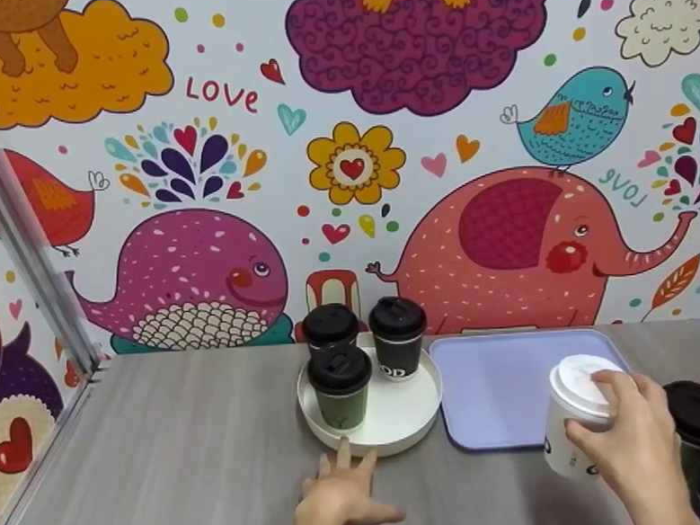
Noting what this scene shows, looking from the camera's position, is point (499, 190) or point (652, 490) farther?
point (499, 190)

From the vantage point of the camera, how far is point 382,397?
72.9 cm

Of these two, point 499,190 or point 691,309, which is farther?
point 691,309

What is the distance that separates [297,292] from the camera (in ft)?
2.664

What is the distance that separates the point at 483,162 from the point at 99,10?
0.543m

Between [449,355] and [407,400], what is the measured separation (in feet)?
0.403

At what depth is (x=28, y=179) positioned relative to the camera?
0.694 metres

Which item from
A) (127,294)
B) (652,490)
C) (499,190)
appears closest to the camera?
(652,490)

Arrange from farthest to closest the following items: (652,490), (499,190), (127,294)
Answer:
(127,294) → (499,190) → (652,490)

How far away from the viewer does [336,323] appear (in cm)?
69.7

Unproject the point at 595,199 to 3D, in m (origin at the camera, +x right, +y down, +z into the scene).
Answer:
(0.373, -0.095, 0.727)

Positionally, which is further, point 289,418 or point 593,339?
point 593,339

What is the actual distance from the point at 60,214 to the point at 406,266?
0.558m

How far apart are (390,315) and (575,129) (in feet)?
1.209

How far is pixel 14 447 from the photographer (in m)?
0.703

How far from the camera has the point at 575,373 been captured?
50.6 centimetres

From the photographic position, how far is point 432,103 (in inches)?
25.37

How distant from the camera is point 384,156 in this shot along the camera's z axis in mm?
687

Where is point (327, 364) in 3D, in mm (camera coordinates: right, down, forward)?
(-30, 137, 625)

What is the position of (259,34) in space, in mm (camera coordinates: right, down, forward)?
(-115, -286, 595)

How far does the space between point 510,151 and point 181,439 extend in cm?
64.9

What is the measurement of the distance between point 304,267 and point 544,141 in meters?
0.412

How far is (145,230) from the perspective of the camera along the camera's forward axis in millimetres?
746
